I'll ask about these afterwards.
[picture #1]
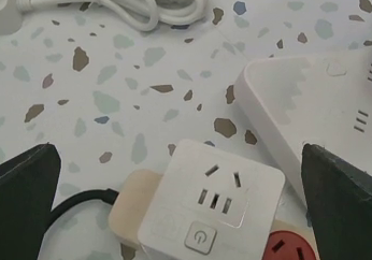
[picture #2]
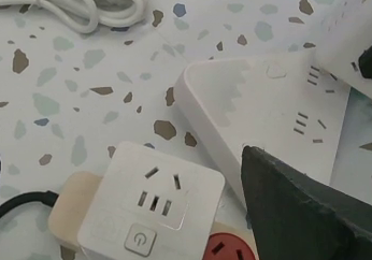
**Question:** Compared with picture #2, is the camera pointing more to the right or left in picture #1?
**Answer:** Left

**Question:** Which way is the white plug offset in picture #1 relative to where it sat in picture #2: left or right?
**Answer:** Right

